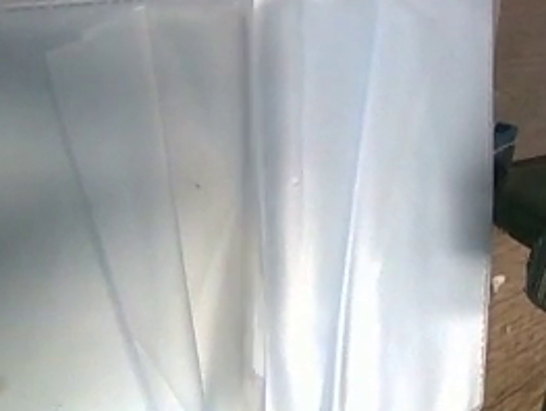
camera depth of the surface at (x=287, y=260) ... 14.1 centimetres
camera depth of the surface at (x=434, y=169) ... 16.3 centimetres
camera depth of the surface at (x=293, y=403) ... 14.9 centimetres
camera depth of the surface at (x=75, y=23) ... 10.3 centimetres
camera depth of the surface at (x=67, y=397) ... 11.3 centimetres
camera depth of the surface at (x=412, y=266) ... 16.5 centimetres
